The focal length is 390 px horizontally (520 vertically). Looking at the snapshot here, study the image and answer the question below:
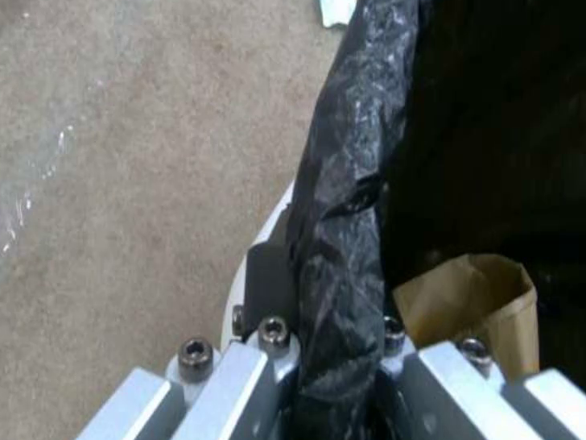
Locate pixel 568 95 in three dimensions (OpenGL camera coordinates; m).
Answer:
(0.134, 0.045, -0.199)

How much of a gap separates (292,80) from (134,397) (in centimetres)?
57.2

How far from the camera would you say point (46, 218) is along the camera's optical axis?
418 millimetres

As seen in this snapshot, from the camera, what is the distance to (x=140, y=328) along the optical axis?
405mm

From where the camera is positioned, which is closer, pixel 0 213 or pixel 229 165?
pixel 0 213

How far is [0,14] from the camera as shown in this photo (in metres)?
0.501

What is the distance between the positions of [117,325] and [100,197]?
12.1cm

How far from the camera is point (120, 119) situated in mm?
496

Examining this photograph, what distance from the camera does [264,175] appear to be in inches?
20.88

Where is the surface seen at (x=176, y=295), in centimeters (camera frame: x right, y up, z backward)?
(-13.0, -6.3, -43.1)

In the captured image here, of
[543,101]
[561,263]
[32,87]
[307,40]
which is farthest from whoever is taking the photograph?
[307,40]

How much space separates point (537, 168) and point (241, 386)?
20.6 centimetres

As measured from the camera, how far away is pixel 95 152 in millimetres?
467

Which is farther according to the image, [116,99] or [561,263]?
[116,99]

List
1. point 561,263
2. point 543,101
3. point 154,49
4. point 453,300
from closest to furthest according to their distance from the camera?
point 543,101 < point 561,263 < point 453,300 < point 154,49

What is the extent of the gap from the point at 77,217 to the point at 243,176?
20.3 centimetres

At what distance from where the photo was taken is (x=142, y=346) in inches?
15.72

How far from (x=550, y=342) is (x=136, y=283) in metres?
0.374

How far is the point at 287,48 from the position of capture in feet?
2.097

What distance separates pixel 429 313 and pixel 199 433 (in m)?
0.223

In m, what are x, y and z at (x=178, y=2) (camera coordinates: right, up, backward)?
(-0.179, 0.253, -0.607)

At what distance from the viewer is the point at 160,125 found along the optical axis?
0.511m
